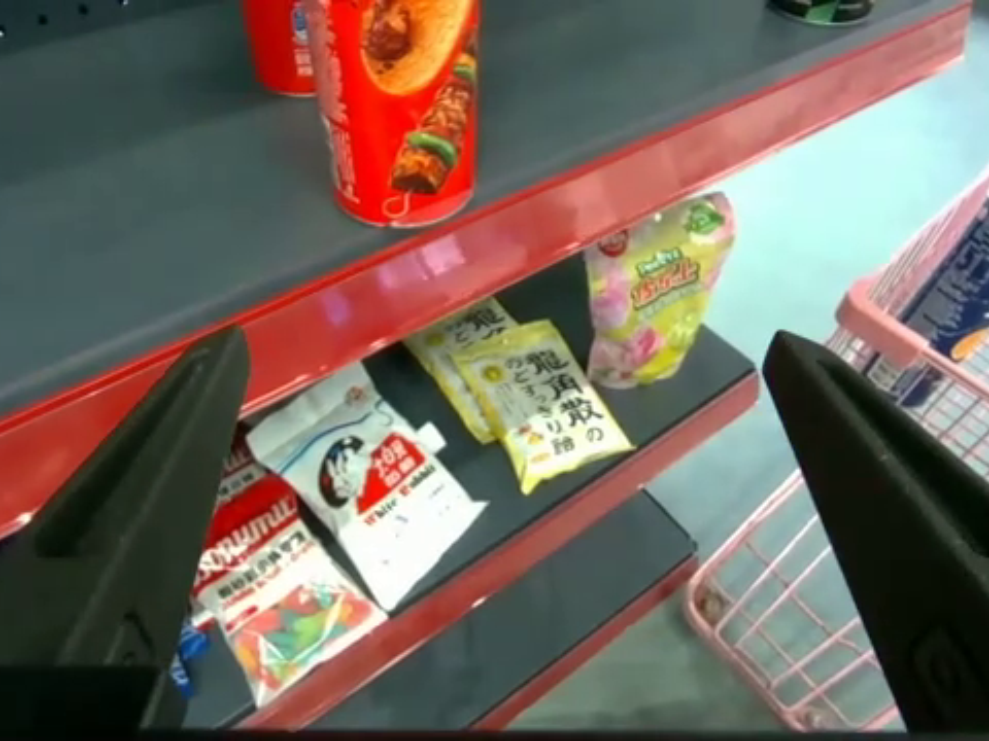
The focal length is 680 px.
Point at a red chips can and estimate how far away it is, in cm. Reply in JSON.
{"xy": [400, 103], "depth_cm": 25.2}
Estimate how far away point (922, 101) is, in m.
2.102
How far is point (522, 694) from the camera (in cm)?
95.1
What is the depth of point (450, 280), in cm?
31.2
